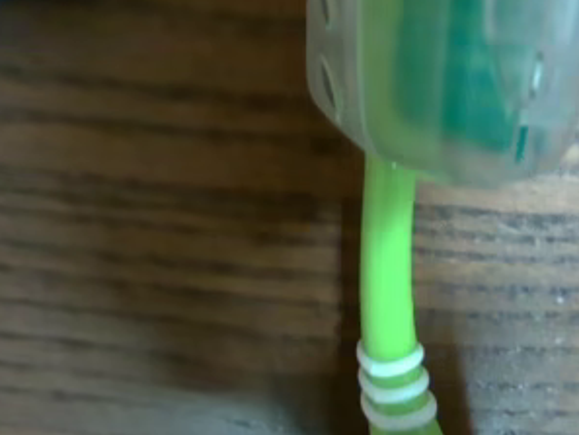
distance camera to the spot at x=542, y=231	3.0 in
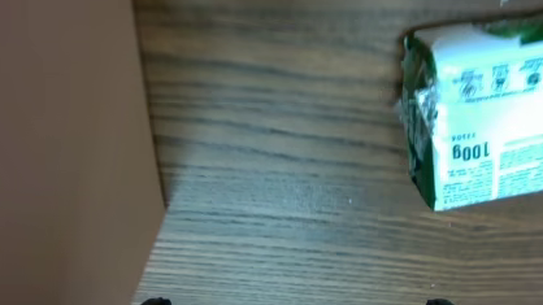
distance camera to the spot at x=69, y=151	4.1 in
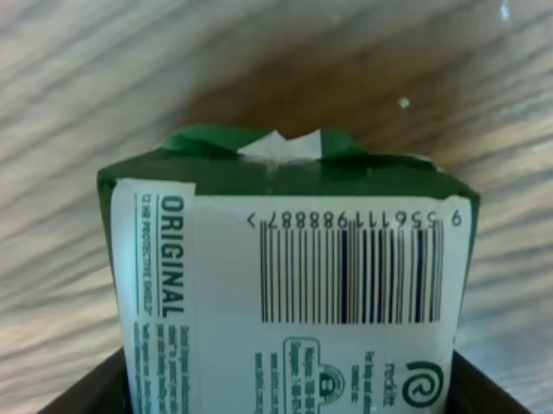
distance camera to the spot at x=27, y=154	4.7 in
